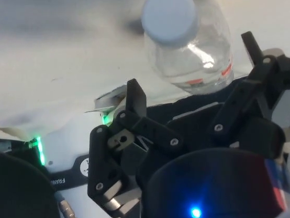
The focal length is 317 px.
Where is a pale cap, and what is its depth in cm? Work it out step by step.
Position in the image: (170, 15)
Edge pixels: (149, 36), (192, 0)
Size in pixels = sqrt((192 - 149)^2 + (36 - 0)^2) = 56 px
True size ≈ 3.0 cm
Depth = focal length * true size / size in pixels = 317 * 3.0 / 56 = 17.0 cm
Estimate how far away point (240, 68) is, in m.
0.671
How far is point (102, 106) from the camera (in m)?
0.659
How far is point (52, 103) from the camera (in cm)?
53.6
